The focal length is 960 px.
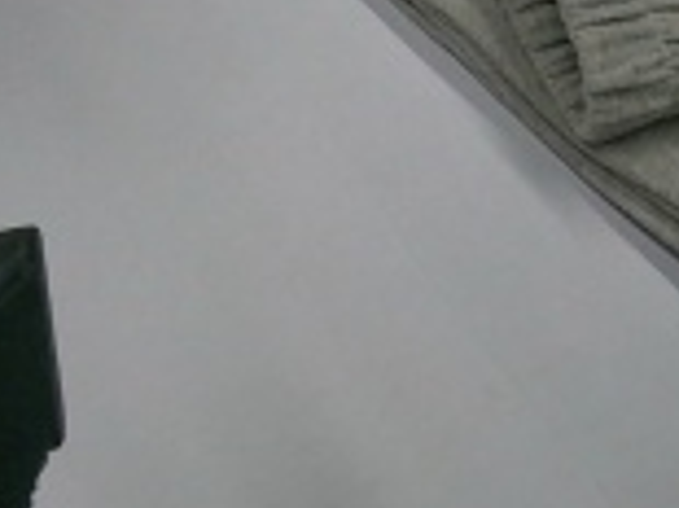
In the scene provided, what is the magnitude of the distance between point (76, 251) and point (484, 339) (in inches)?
3.53

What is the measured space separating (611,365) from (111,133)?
12.8 centimetres

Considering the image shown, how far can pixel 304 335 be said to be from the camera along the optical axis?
0.19 metres

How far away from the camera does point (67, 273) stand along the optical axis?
20.9 cm

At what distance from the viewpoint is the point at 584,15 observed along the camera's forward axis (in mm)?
192

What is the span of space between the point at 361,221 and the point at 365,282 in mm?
16

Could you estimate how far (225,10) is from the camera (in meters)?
0.25

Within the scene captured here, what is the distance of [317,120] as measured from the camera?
8.95 inches

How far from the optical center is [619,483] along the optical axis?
168 millimetres

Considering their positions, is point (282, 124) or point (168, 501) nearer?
point (168, 501)

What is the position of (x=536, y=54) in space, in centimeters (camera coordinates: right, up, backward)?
(4.5, 4.6, -21.3)

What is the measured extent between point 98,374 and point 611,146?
11.5 centimetres

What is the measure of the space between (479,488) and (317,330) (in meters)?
0.05

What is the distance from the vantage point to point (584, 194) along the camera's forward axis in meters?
0.21

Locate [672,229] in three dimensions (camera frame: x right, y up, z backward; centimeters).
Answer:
(6.9, 0.5, -19.0)

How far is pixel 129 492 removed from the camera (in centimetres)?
17.9

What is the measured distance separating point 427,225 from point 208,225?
0.157 feet

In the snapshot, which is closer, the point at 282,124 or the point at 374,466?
the point at 374,466

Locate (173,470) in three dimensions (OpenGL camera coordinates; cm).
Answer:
(-3.0, -3.9, -18.0)

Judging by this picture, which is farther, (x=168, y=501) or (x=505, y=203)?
(x=505, y=203)

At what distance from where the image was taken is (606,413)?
176 millimetres
